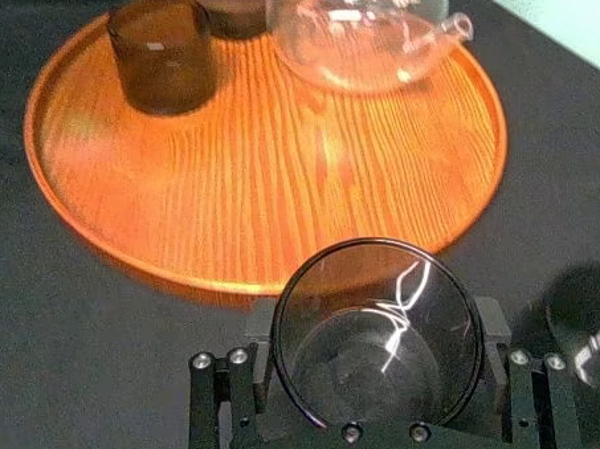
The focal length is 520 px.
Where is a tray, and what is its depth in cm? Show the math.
Pixel: (289, 166)
Edges: (24, 142), (496, 185)
Span in pixels = √((496 - 24)² + (185 - 142)²) = 474 px
Actual span ≈ 29.6 cm
Depth = focal length · actual span / span in pixels = 520 · 29.6 / 474 = 32.5 cm
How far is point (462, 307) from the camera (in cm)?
17.7
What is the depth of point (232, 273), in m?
0.283
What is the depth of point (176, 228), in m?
0.300
